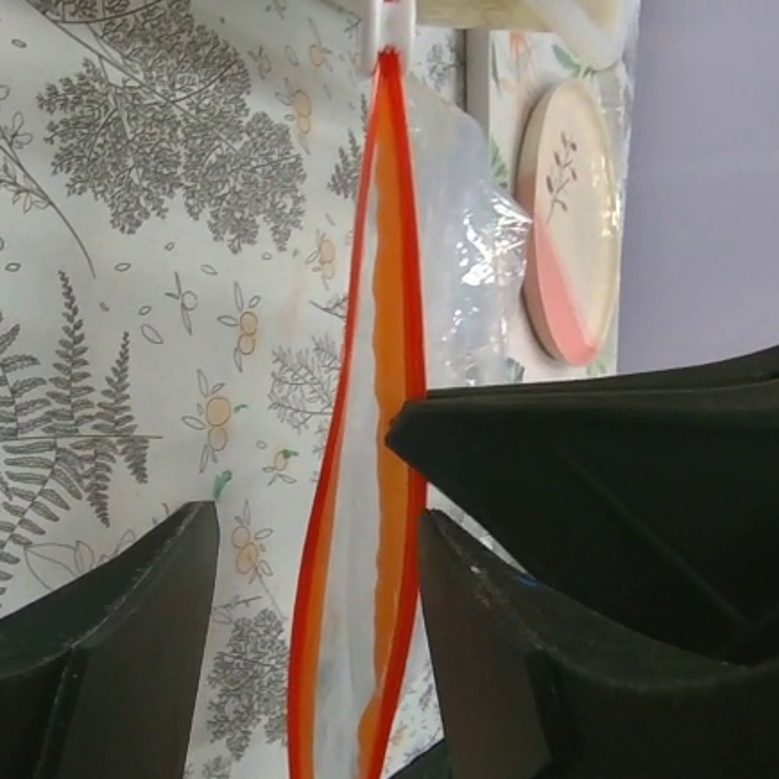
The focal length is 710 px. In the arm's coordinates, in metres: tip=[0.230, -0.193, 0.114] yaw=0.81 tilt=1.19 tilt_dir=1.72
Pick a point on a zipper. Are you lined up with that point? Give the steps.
Zipper: at (362, 539)
Where the gripper would land, going straight down: (40, 487)
Error right in the image: about 0.019 m
Error up in the image: about -0.007 m
Image right, in the arm's axes = (cos(yaw), sin(yaw)) = (cos(0.81), sin(0.81)) = (0.689, 0.724)
Image up, in the arm's axes = (-sin(yaw), cos(yaw)) = (-0.724, 0.689)
Move = error right * image right + error up * image up = 0.019 * (0.689, 0.724) + (-0.007) * (-0.724, 0.689) = (0.018, 0.009) m
Goal = tip + move = (0.230, -0.193) + (0.018, 0.009) = (0.248, -0.184) m
Distance to move = sqrt(0.018^2 + 0.009^2) = 0.02012 m
Lined up (within 0.02 m)? 0.02012 >= 0.02, so no
